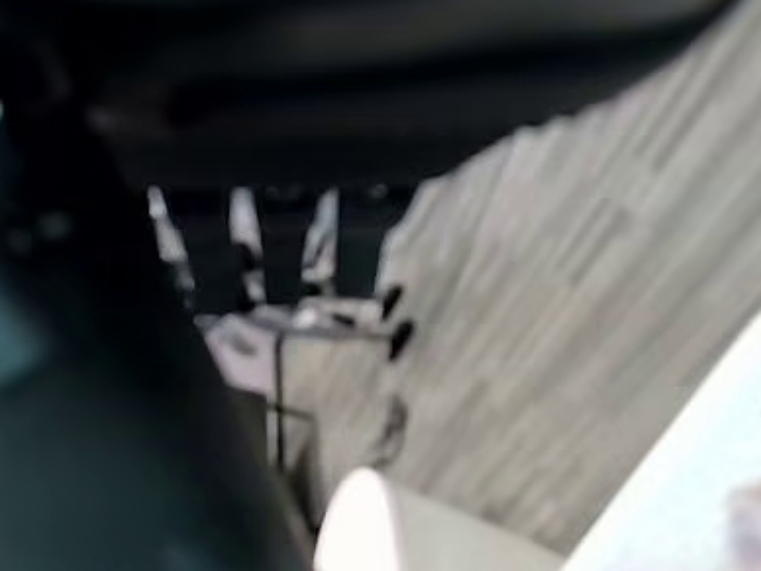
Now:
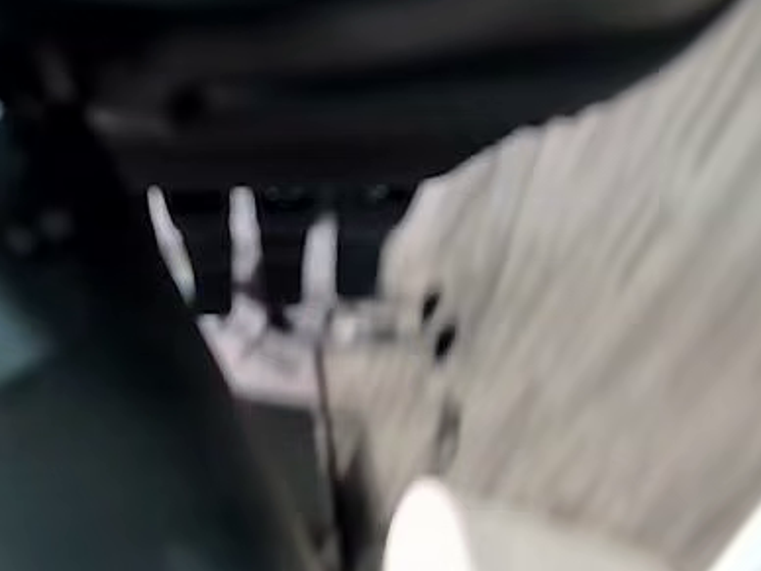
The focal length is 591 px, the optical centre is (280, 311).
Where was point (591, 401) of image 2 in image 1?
[534, 400]
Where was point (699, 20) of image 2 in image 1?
on the gripper
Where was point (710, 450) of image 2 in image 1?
[642, 450]
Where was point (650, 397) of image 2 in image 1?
[589, 398]
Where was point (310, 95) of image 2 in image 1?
on the gripper
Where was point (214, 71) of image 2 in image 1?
on the gripper
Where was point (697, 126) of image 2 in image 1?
[657, 136]
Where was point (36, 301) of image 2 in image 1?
on the gripper
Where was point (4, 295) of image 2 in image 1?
on the gripper
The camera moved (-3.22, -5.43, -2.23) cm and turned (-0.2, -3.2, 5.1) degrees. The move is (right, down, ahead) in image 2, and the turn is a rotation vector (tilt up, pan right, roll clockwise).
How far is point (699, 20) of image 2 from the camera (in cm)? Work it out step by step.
In image 1: it moves with the camera, so can't triangulate
Estimated depth ≈ 7.3 cm
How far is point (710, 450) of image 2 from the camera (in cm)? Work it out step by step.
In image 1: (642, 450)
Lens distortion: small
With the camera's turn undone = (642, 450) rotated by (0.2, 3.2, -5.1) degrees = (700, 418)
Shift in y = 418 - 450 = -32 px
Pixels from centre = 418 - 311 = 107 px
Depth = (focal length × move down - pixels from centre × move ahead) / shift = (591 × (-5.43) - 107 × (-2.23)) / (-32) = (-3209.13 - (-238.61)) / (-32) = -2970.52 / (-32) = 92.8 cm
